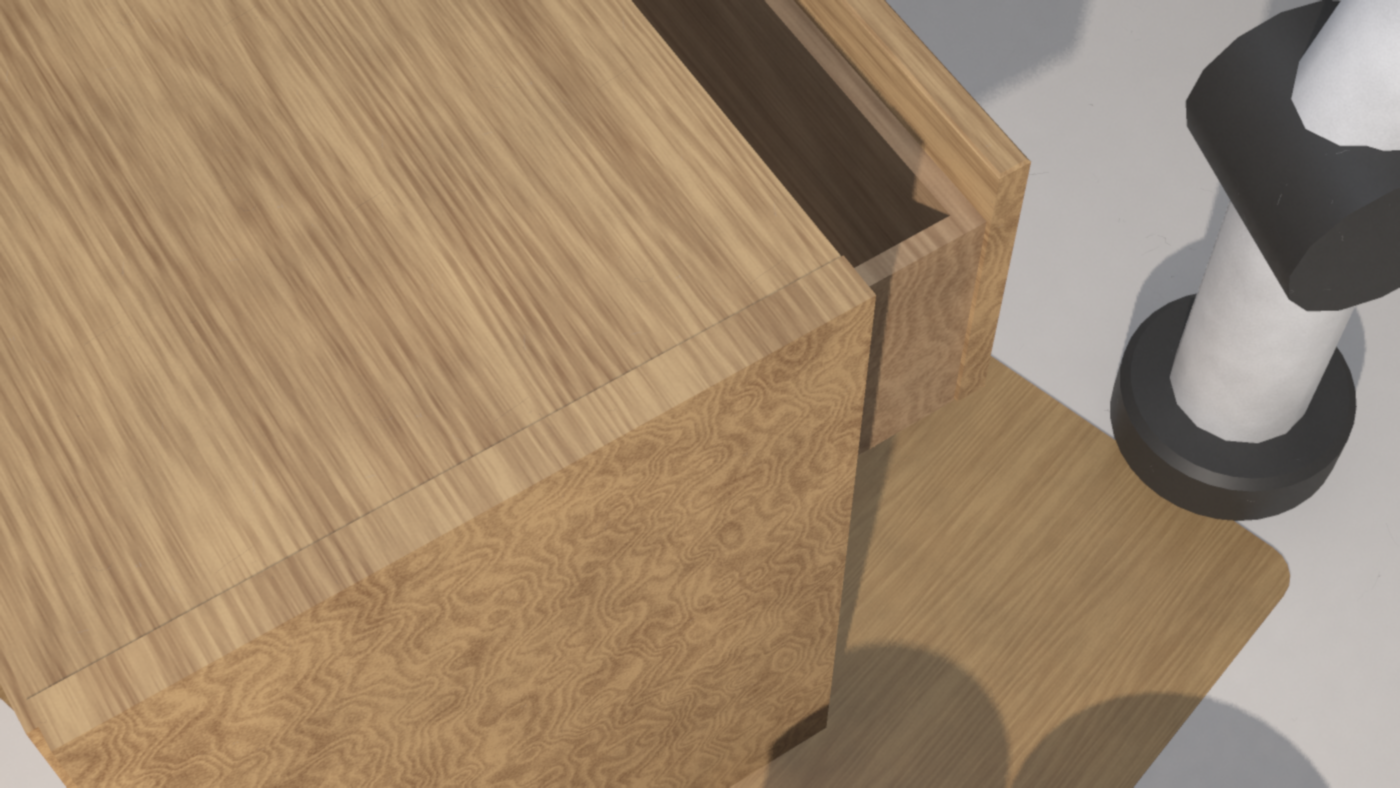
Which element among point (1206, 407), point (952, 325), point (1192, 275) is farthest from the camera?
point (1192, 275)

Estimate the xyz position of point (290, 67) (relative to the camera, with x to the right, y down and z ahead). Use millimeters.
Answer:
(-123, -98, 631)

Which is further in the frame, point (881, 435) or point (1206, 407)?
point (1206, 407)

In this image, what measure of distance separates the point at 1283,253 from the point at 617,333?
281mm

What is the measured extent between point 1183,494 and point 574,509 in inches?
15.68

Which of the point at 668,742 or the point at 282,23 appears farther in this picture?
the point at 668,742

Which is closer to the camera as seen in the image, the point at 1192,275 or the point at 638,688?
the point at 638,688

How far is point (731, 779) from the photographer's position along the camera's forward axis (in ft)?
2.762

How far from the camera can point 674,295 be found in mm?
587

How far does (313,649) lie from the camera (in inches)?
21.91

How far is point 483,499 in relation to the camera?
1.818 ft

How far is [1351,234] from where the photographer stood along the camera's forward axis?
2.393 ft

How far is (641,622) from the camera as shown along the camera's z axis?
668 millimetres

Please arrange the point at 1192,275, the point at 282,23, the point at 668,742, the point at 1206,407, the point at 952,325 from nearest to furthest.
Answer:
the point at 282,23
the point at 952,325
the point at 668,742
the point at 1206,407
the point at 1192,275

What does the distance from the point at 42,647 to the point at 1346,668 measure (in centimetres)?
55.5

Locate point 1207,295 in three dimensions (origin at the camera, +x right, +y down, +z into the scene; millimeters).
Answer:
(203, -39, 838)

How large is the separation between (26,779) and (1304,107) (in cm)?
56.2

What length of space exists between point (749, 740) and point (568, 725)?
0.136 meters

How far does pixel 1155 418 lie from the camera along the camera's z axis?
895 mm

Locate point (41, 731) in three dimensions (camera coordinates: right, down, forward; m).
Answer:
(-0.164, 0.084, 0.522)

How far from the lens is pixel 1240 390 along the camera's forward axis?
0.856 m

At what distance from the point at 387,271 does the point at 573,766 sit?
0.219 meters

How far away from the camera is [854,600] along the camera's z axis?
89.0cm
